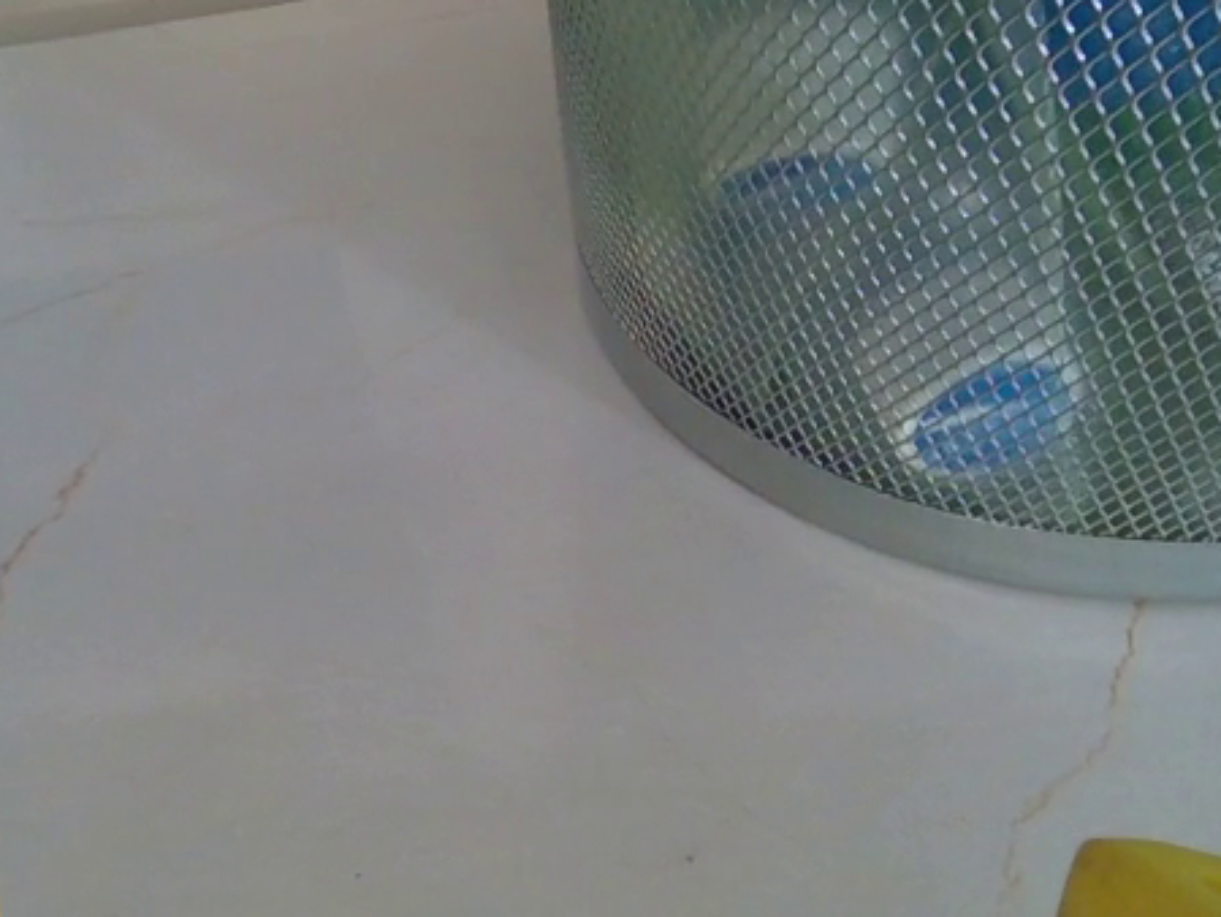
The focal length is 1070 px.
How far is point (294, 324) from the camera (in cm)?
25.7
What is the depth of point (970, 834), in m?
0.159
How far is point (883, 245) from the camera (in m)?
0.154
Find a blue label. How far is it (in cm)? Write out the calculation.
Location: (994, 421)
Edges: (920, 458), (1068, 384)
Apparent size = sqrt((1068 - 920)^2 + (458 - 384)^2) = 165 px
Real size: about 2.6 cm
Distance = focal length * real size / apparent size = 1070 * 2.6 / 165 = 16.9 cm
